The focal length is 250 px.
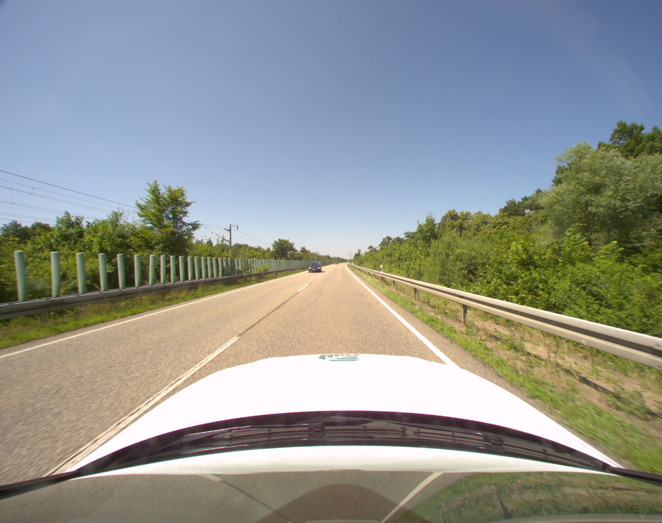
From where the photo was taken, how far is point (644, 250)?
38.0 feet

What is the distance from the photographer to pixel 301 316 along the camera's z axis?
697 cm

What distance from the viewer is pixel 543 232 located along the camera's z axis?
53.2ft

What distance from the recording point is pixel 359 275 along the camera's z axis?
26.6 meters

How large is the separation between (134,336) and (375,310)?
19.7 feet

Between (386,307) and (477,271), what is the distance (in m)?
6.69

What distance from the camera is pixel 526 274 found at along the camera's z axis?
8.52 metres

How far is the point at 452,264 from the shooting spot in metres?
13.5

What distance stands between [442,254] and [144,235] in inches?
696

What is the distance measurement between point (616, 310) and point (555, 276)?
167cm

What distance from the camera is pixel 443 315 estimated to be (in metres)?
7.25

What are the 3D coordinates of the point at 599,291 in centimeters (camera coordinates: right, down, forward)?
(594, 70, 558)

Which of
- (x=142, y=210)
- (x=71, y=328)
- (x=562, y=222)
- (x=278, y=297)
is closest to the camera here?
(x=71, y=328)

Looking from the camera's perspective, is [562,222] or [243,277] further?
[243,277]

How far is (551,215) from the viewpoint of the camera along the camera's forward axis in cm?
1437

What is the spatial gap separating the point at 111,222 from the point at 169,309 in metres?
10.4

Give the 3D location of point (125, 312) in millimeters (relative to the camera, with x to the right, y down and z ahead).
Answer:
(-6476, 1608, 7625)

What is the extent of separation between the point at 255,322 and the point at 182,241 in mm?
13033

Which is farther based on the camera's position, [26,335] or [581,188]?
[581,188]

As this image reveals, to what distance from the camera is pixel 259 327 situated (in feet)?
19.1

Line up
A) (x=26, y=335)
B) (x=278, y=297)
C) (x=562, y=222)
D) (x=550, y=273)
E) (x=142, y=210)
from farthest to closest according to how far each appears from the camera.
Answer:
(x=142, y=210), (x=562, y=222), (x=278, y=297), (x=550, y=273), (x=26, y=335)

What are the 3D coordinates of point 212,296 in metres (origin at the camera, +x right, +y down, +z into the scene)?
(-5.72, 1.69, 11.46)
